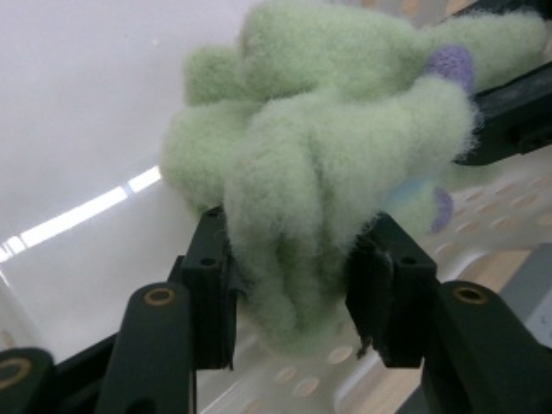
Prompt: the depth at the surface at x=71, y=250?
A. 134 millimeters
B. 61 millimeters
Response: A. 134 millimeters

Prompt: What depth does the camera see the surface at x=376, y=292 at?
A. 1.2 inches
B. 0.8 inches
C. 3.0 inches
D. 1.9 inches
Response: C. 3.0 inches

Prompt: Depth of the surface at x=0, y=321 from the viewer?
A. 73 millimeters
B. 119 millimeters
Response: B. 119 millimeters

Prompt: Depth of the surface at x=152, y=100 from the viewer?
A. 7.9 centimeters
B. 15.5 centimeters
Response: B. 15.5 centimeters

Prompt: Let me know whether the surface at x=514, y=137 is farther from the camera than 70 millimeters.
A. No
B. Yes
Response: B. Yes

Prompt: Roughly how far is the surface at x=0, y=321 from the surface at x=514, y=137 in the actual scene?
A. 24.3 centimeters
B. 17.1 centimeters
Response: B. 17.1 centimeters

